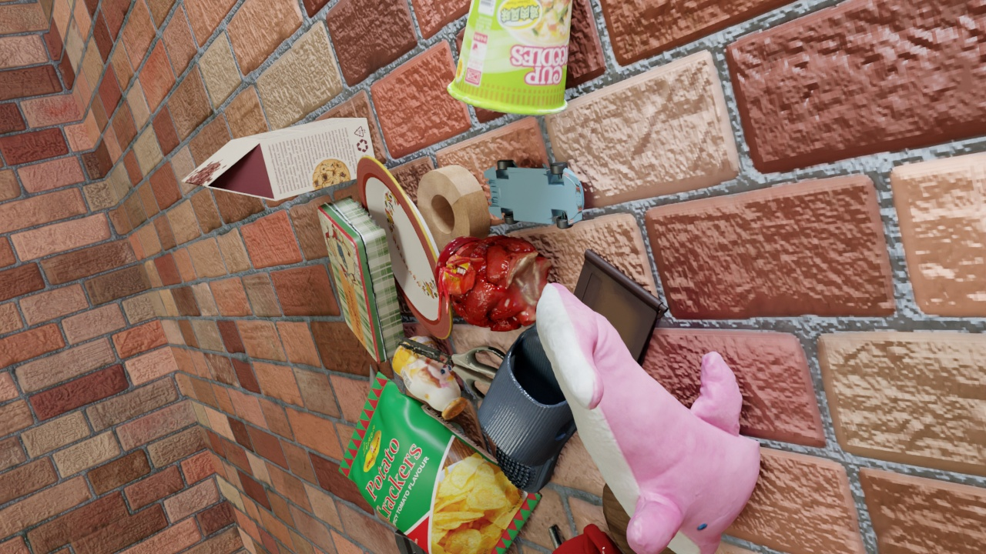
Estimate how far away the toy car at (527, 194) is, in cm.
63.3
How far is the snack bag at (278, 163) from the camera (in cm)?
85.1
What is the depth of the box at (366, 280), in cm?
92.0
